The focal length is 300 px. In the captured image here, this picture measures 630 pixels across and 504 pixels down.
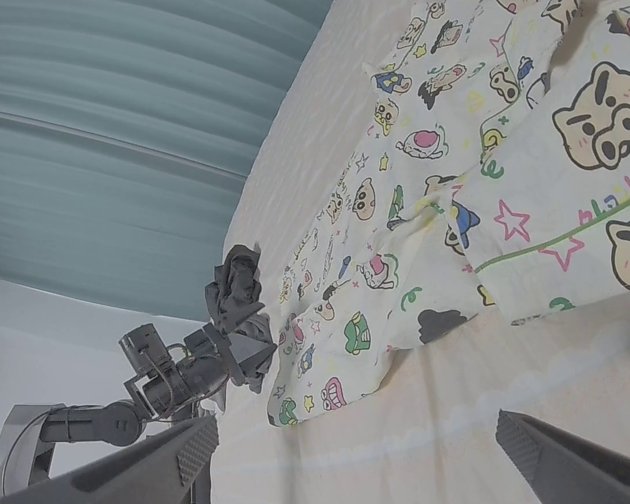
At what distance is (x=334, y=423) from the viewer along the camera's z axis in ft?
1.024

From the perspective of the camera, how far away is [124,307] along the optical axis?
2.455m

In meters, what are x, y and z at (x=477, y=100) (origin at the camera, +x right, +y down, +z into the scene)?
(0.140, -0.137, 0.225)

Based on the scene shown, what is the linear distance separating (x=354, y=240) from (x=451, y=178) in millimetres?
148

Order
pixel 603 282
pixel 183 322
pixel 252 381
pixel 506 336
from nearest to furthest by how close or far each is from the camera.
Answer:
pixel 603 282
pixel 506 336
pixel 252 381
pixel 183 322

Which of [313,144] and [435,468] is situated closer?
[435,468]

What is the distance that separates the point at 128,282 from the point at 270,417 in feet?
7.729

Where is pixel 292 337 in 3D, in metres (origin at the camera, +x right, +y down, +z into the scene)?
(-0.038, 0.140, 0.476)

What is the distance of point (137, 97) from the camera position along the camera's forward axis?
4.581 feet

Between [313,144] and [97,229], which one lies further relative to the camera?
[97,229]

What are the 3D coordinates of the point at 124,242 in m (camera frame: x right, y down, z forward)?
(-1.389, -0.083, 1.999)

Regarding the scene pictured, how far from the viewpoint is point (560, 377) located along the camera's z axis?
12.3 cm

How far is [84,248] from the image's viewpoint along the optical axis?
1.959m

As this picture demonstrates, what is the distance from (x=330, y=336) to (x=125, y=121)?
1.767 meters

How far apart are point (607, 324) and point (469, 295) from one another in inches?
3.32

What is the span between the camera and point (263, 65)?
140.9 cm

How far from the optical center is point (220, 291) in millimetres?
828

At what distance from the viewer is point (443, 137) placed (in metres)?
0.258

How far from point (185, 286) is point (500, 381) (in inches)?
100.28

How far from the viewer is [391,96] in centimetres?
33.2

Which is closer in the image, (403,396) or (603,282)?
(603,282)

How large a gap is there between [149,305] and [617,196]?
2.934m

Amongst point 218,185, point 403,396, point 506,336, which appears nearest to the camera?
point 506,336
